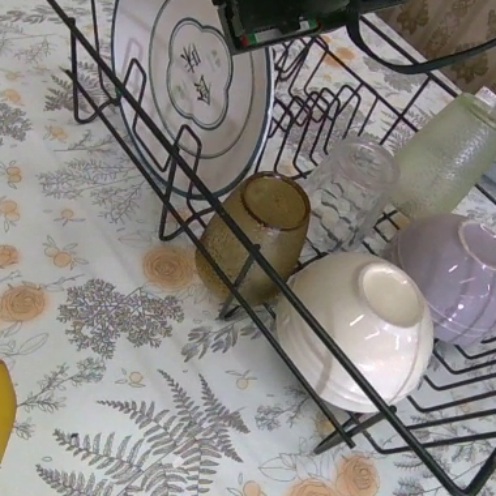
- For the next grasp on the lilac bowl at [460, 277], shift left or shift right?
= right
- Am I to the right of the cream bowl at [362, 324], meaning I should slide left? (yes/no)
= No.
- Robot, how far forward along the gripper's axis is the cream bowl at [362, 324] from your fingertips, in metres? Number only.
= 0.176
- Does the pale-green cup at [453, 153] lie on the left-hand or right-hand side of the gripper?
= right
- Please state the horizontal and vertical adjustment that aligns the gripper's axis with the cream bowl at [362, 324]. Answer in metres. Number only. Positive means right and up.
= [0.063, -0.137]
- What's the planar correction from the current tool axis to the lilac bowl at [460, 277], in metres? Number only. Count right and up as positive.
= [0.146, -0.143]
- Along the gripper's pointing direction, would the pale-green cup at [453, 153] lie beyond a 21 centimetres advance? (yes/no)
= Yes.
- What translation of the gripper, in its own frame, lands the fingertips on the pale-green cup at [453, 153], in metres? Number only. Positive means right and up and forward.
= [0.166, -0.087, 0.336]
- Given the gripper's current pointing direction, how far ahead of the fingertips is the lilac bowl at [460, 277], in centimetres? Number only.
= 23.4
